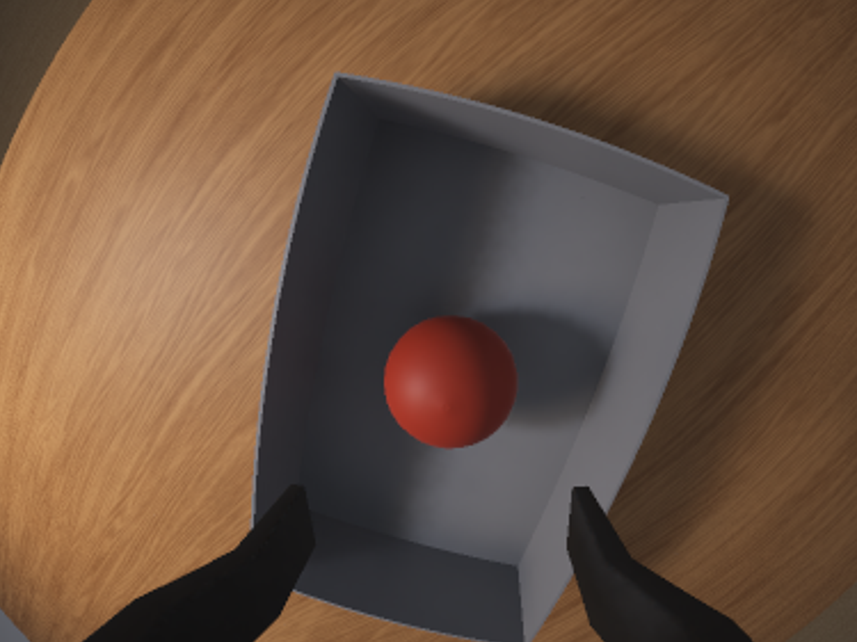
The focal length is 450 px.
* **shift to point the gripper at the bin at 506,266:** right by 2.9 centimeters and up by 6.0 centimeters
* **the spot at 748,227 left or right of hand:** right
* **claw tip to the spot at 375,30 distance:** 27.6 centimeters
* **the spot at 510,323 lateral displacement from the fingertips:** right by 3.3 centimeters
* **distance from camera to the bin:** 26.4 centimeters
